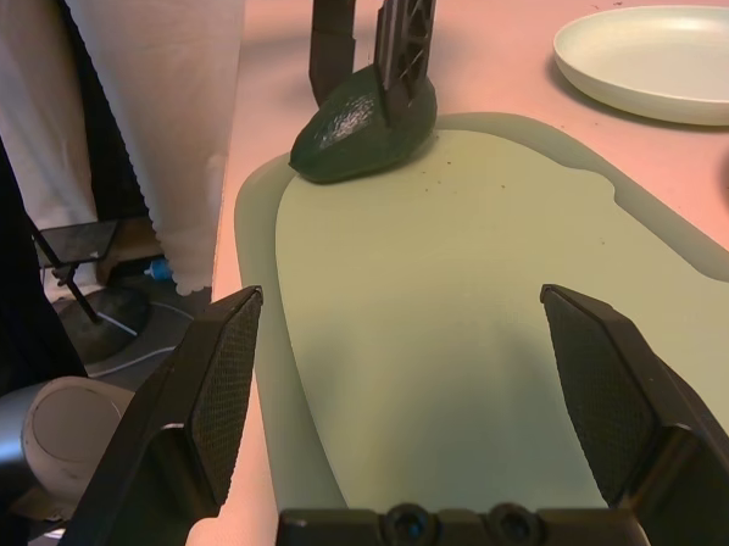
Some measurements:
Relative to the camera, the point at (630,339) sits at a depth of 0.09 m.
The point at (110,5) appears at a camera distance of 0.85 m.
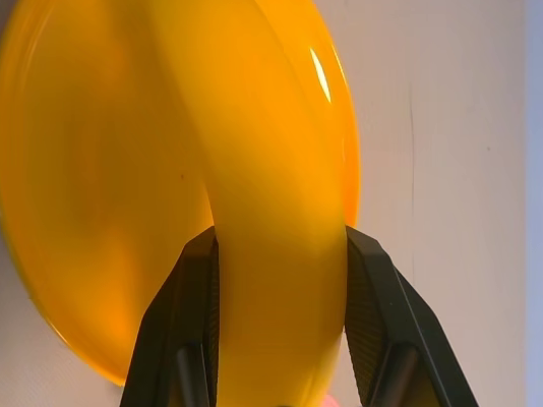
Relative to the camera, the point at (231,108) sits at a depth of 0.10 m.
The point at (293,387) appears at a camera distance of 0.11 m.
